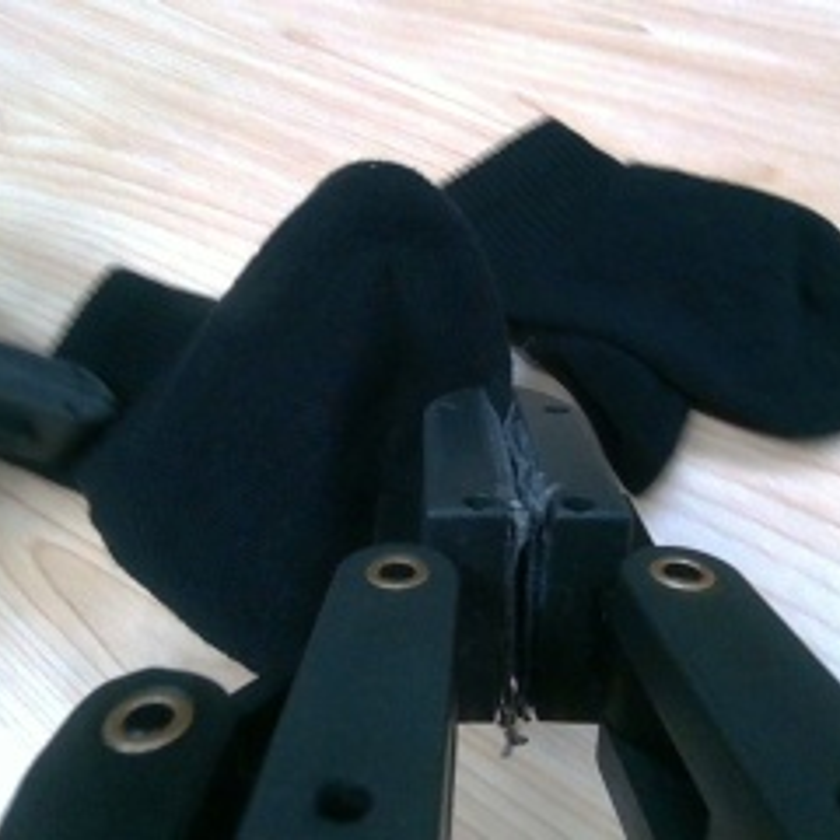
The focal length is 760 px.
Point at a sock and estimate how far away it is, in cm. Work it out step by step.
Location: (701, 285)
Endpoints: (527, 350), (821, 218)
Span in pixels = √((821 − 527)² + (350 − 218)²) = 322 px
Real span ≈ 9.6 cm
Depth = focal length × real span ÷ span in pixels = 760 × 9.6 ÷ 322 = 22.7 cm
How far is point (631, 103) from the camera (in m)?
0.277
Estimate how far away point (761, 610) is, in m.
0.066
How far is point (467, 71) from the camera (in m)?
0.300
